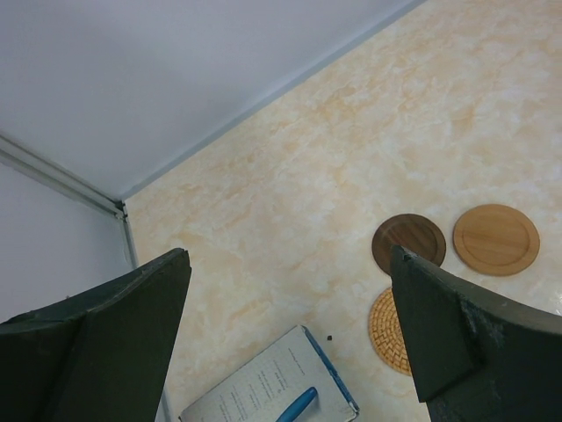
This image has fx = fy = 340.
For the light wooden coaster near x=496, y=241 to be centred across the width of the image, it must move to the left.
Compared with the woven tan round coaster near x=385, y=333, the light wooden coaster near x=496, y=241 sits to the right in the photo.
Relative to the gripper, the dark brown wooden coaster near x=413, y=232 is on the right.
The way the dark brown wooden coaster near x=413, y=232 must go, vertically in the frame, to land at the woven tan round coaster near x=385, y=333 is down.
The answer for where the light wooden coaster near x=496, y=241 is vertically in the image relative to the woven tan round coaster near x=385, y=333 is up.
